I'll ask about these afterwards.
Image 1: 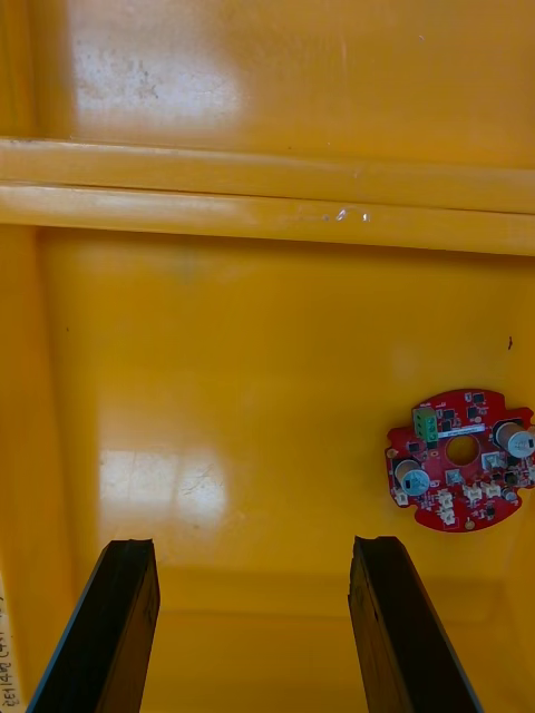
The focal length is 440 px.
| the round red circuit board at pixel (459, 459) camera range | 0.26 m |
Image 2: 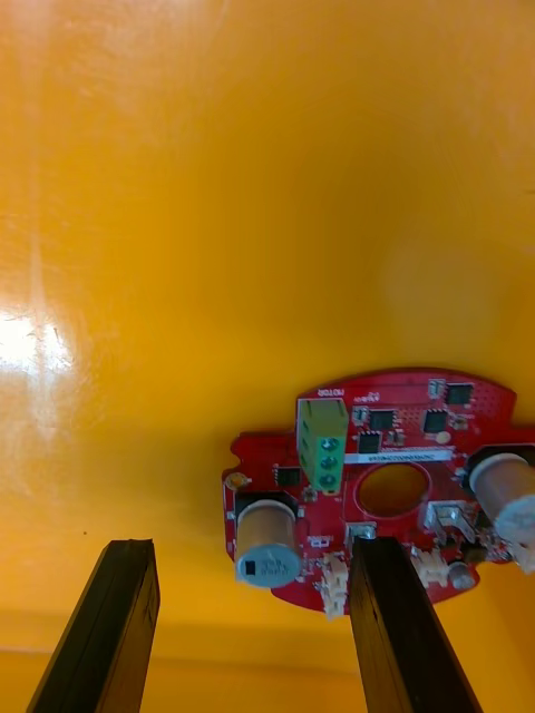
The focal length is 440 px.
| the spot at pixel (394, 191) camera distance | 0.08 m |
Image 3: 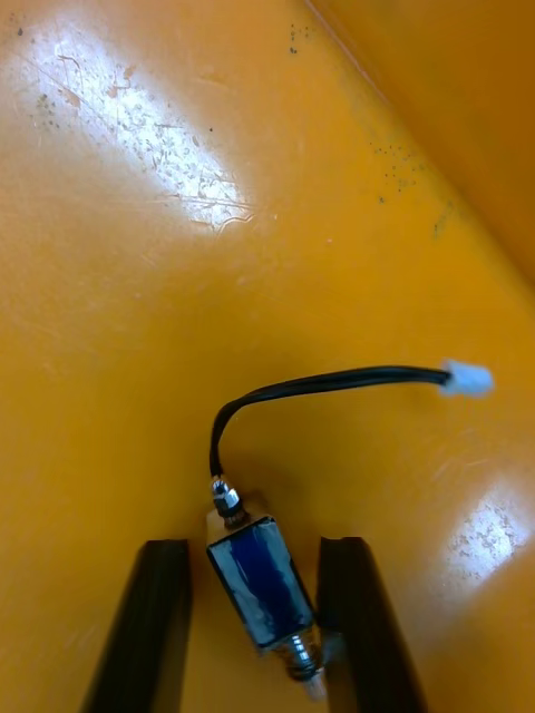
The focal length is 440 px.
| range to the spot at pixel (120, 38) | 0.09 m |
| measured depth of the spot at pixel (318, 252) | 0.10 m |
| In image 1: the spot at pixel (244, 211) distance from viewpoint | 0.16 m |
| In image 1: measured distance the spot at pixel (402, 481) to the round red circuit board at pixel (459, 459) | 0.04 m |
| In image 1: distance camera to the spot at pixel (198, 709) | 0.26 m |
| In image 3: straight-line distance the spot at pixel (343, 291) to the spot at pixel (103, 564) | 0.09 m |
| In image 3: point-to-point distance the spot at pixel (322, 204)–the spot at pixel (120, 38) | 0.06 m |
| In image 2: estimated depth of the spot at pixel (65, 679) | 0.08 m |
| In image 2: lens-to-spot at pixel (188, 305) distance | 0.09 m |
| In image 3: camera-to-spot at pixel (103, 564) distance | 0.10 m |
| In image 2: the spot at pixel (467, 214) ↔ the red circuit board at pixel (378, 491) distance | 0.08 m |
